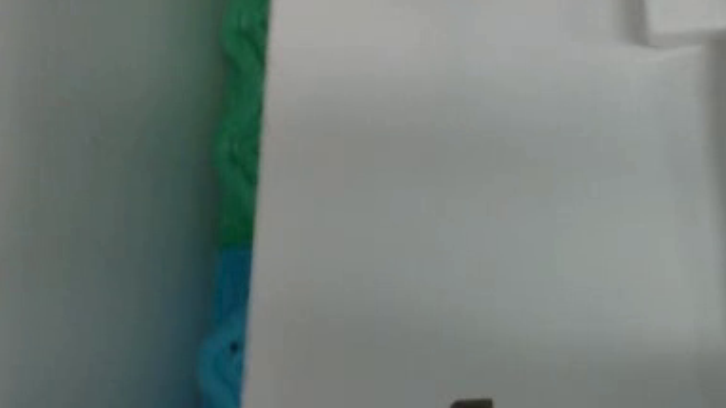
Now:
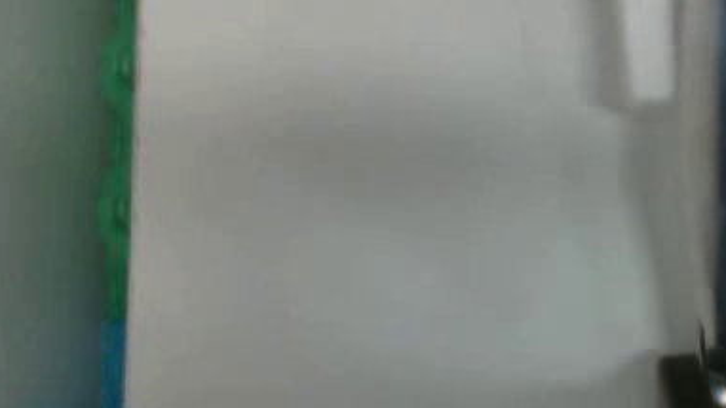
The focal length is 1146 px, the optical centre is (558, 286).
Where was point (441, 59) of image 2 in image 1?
[506, 6]
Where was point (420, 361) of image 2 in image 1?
[484, 244]
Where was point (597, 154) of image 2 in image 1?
[625, 82]
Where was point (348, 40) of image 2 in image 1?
out of view
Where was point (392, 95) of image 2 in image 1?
[467, 34]
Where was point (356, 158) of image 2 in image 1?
[438, 83]
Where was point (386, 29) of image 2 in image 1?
out of view
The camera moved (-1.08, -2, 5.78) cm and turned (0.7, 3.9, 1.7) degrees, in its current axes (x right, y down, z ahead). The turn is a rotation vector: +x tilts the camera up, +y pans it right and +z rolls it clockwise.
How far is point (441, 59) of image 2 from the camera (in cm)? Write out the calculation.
In image 1: (506, 6)
Lens distortion: small
With the camera's turn undone = (506, 6) rotated by (-0.7, -3.9, -1.7) degrees = (420, 22)
Shift in y = 22 - 59 = -37 px
Pixels from centre = 22 - 286 = -264 px
Depth = (focal length * move down - pixels from centre * move ahead) / shift = (1146 * (-2) - (-264) * 5.78) / (-37) = (-2292 - (-1525.92)) / (-37) = -766.08 / (-37) = 20.7 cm
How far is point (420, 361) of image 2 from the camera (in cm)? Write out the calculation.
In image 1: (484, 244)
Lens distortion: small
With the camera's turn undone = (484, 244) rotated by (-0.7, -3.9, -1.7) degrees = (404, 261)
Shift in y = 261 - 361 = -100 px
Pixels from centre = 261 - 286 = -25 px
Depth = (focal length * move down - pixels from centre * move ahead) / shift = (1146 * (-2) - (-25) * 5.78) / (-100) = (-2292 - (-144.5)) / (-100) = -2147.5 / (-100) = 21.5 cm
